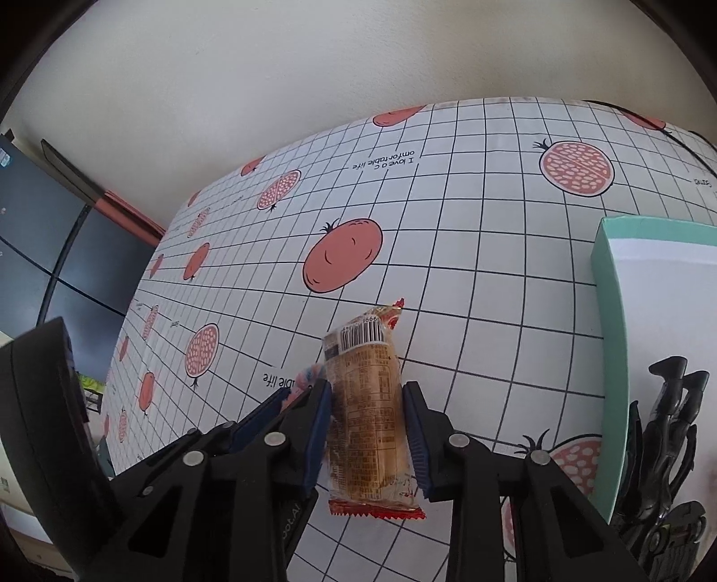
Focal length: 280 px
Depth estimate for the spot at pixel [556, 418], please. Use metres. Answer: 0.098 metres
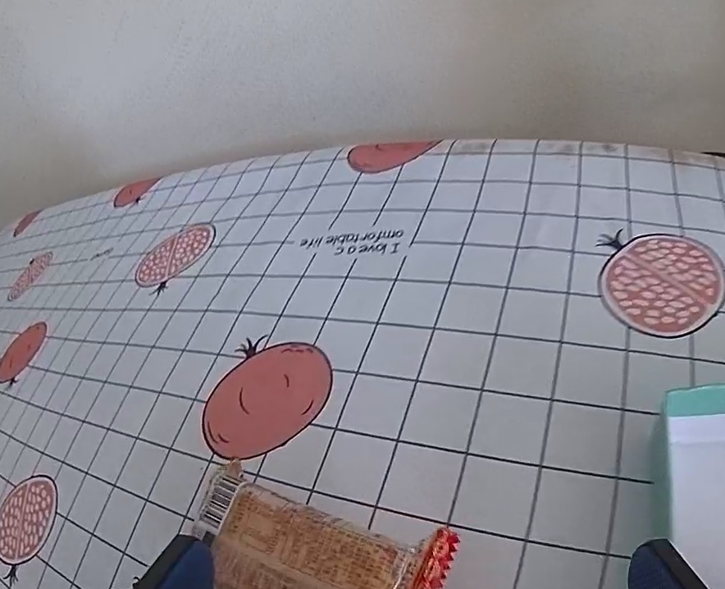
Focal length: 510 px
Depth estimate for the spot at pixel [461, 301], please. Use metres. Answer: 0.238 metres
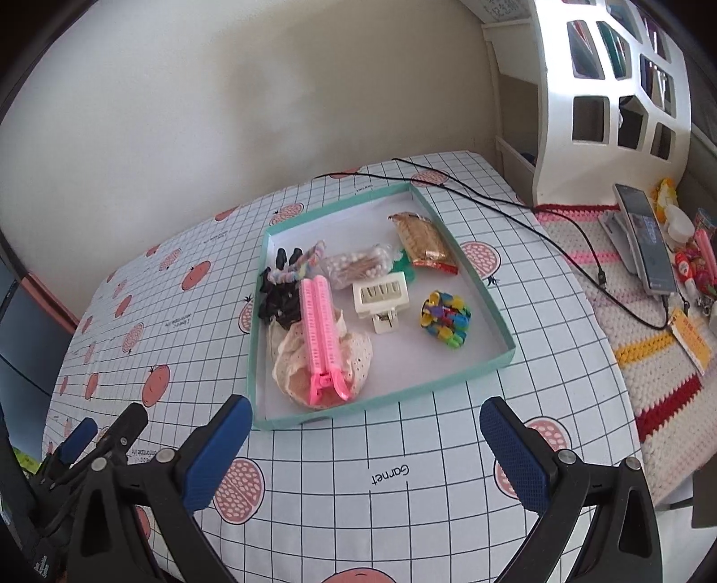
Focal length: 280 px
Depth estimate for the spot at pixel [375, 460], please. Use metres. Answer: 0.199 metres
